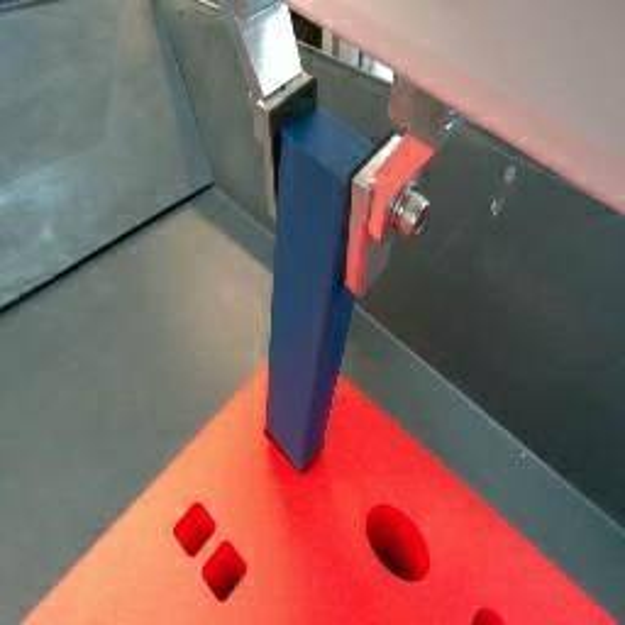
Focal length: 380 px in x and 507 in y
(1) Between the surface at <137, 601> and the surface at <604, 269>, what's closest to the camera?
Solution: the surface at <137, 601>
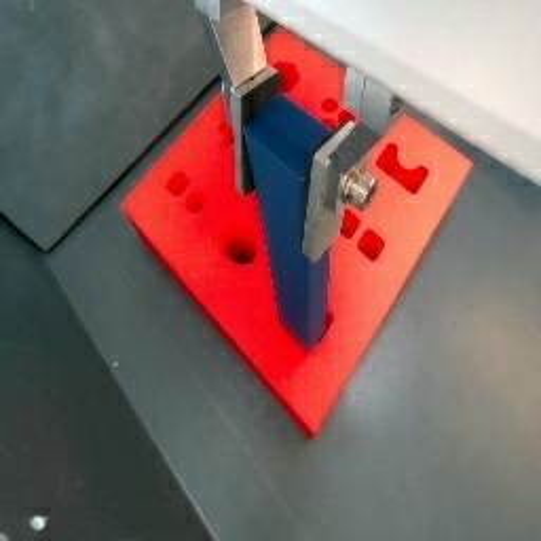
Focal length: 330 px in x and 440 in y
(2) Between the surface at <256, 134> and the surface at <231, 182>, what's closest to the camera?
Solution: the surface at <256, 134>
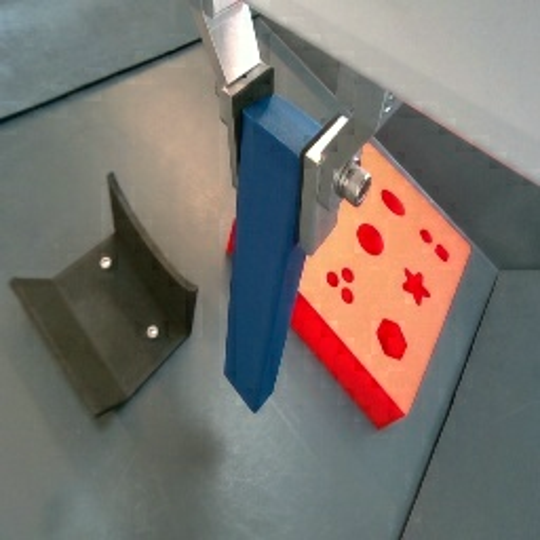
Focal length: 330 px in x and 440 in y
(3) Between the surface at <30, 247> and the surface at <68, 465>, what's closest to the camera?
Solution: the surface at <68, 465>
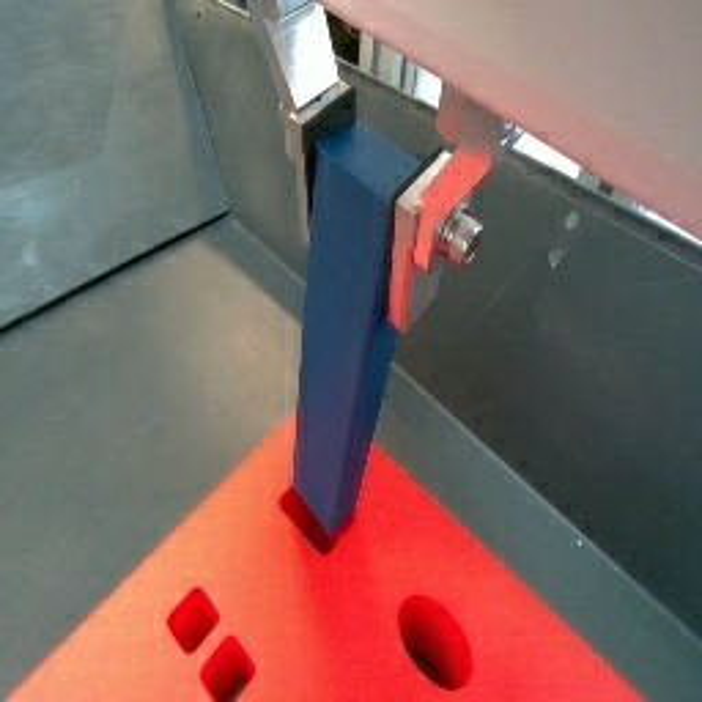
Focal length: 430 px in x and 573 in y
(4) Between the surface at <483, 157> and the surface at <390, 503>, what's closest to the camera?
Solution: the surface at <483, 157>
